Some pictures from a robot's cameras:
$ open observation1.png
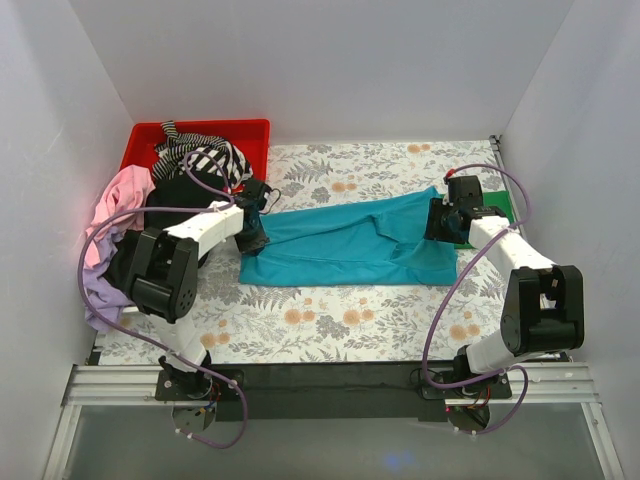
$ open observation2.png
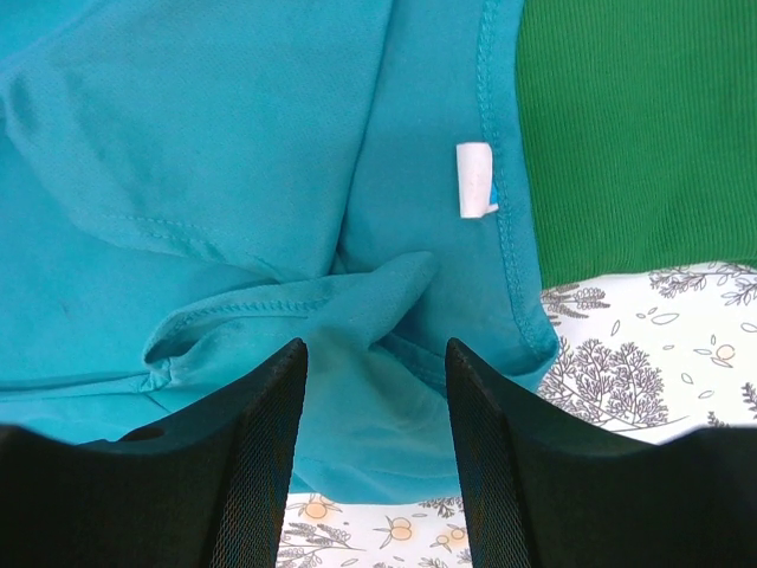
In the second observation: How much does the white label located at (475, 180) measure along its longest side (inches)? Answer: 1.0 in
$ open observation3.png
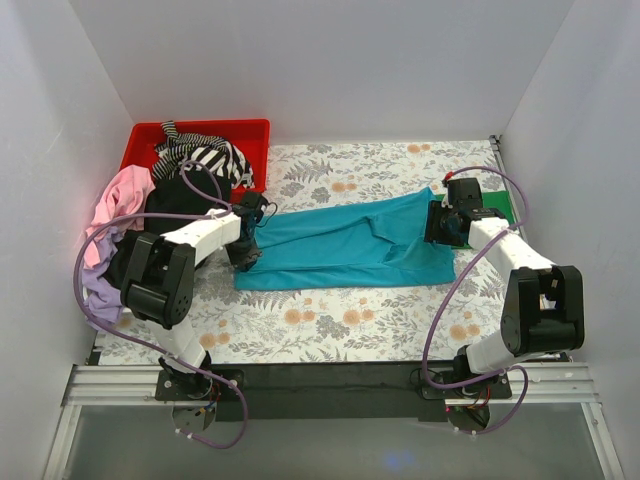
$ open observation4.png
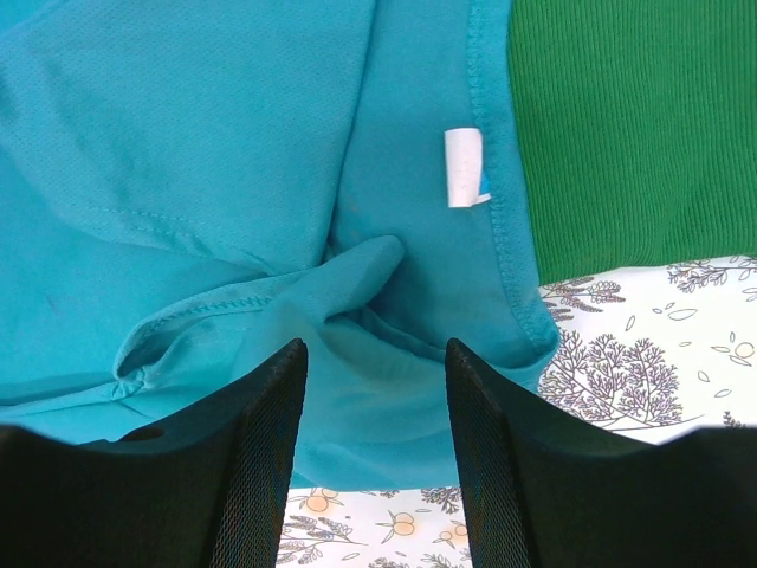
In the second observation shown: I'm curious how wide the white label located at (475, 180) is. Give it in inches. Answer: 0.5 in
